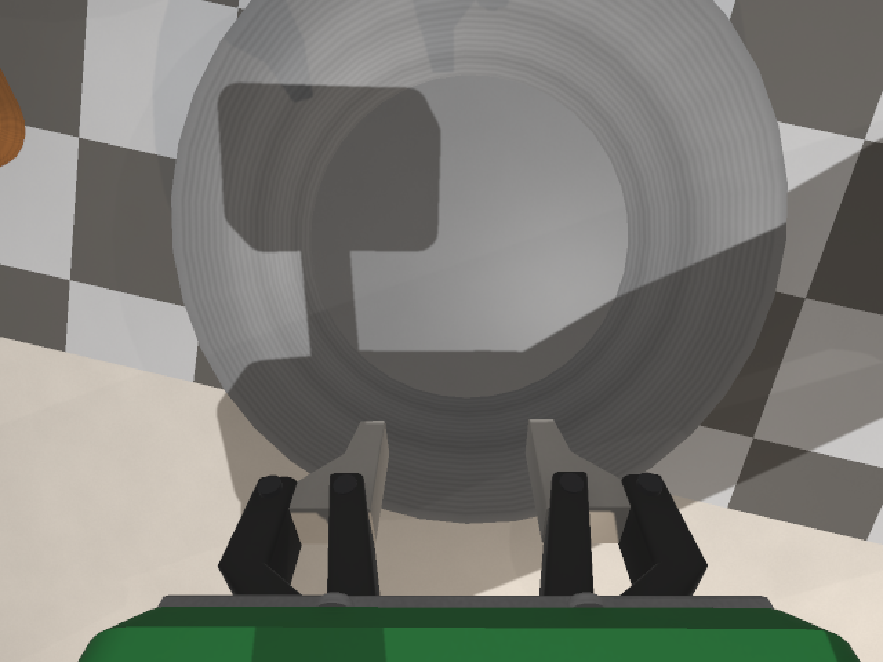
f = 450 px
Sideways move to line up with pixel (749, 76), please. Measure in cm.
right: 8.2 centimetres
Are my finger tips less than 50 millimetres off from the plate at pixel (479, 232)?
no
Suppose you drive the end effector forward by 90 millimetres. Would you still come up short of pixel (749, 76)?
no
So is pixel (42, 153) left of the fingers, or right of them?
left
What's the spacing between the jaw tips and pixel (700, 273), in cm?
about 9.6 centimetres
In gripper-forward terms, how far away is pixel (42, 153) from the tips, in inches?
about 3.6 inches
